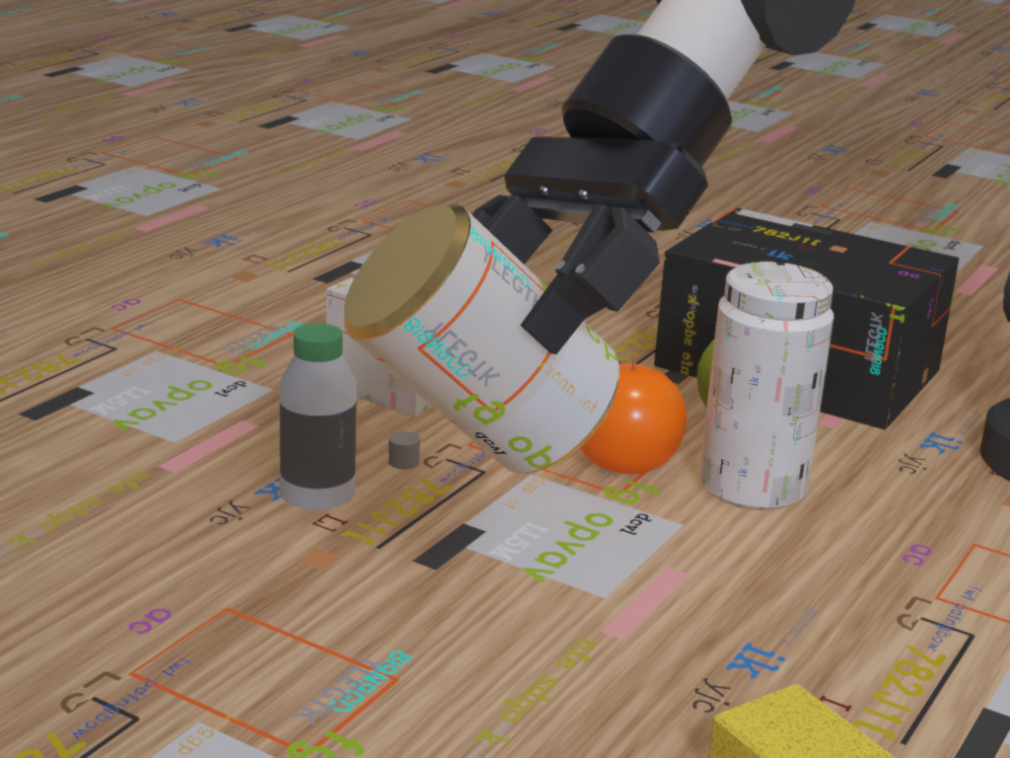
the jar at (766, 385) ↔ the spot at (509, 554) distance:
190 mm.
the cap at (403, 450) ↔ the box at (867, 306) distance:
343 mm.
the can at (476, 342) ↔ the spot at (1008, 443) distance:
540 mm.
the spot at (845, 282) ↔ the spot at (386, 58) distance:
1069 mm.
the spot at (156, 327) ↔ the spot at (764, 381) distance:
508 mm.
the box at (867, 306) to the can at (476, 342) depth separation:
455 mm.
the jar at (766, 385) depth from viewpoint:
1000 mm.
estimated depth of the spot at (764, 381):
999 mm.
